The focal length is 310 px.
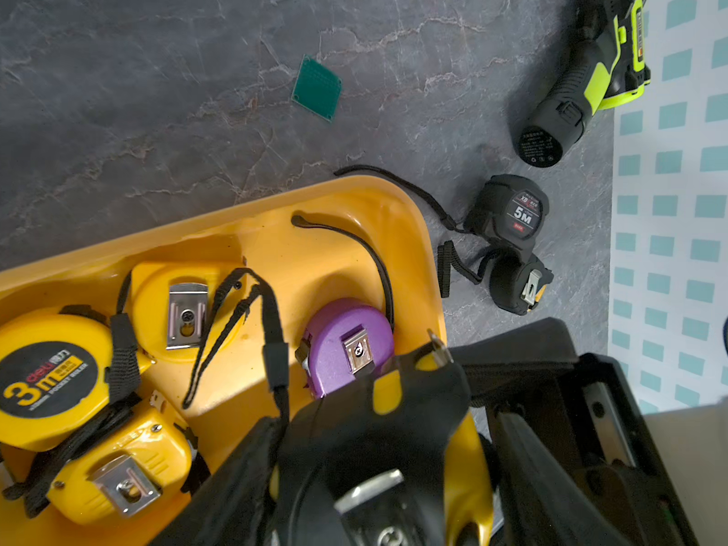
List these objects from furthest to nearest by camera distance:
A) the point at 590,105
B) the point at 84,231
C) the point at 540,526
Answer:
the point at 590,105
the point at 84,231
the point at 540,526

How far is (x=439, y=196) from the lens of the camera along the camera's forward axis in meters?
0.277

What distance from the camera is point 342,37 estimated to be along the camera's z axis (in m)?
0.214

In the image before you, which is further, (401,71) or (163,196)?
(401,71)

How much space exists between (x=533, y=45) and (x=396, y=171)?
0.211 metres

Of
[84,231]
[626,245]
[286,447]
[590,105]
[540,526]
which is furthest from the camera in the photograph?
[626,245]

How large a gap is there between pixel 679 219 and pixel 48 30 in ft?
2.197

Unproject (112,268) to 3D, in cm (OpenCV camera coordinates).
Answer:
(-13.7, -0.3, 17.5)

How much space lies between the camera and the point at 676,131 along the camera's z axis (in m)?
0.401

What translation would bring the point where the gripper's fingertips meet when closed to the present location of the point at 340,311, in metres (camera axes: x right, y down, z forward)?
(-0.022, -0.022, 0.130)

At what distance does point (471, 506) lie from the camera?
65 mm

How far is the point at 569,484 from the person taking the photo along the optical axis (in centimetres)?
6.2

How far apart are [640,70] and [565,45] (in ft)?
0.284

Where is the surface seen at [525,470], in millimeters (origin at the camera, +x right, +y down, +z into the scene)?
(36, 41, 67)

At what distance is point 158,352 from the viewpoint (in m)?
0.176

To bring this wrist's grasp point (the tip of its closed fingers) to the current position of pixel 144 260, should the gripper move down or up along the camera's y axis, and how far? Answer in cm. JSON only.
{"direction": "up", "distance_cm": 5.6}

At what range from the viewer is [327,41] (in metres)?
0.209

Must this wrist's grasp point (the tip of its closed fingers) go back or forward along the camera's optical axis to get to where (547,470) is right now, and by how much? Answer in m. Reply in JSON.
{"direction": "back", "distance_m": 0.031}

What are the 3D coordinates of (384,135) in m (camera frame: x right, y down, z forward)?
(0.017, -0.102, 0.241)

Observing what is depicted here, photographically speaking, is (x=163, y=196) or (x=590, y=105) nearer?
(x=163, y=196)

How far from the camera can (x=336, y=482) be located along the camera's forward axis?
0.247 ft

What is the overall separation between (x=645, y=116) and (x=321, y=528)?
2.032 feet

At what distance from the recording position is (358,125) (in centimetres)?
23.0

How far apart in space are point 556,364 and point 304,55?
0.226m

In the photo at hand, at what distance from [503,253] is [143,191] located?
0.302m

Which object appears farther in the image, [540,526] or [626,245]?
[626,245]

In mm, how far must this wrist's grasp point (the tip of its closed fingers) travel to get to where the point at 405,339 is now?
158
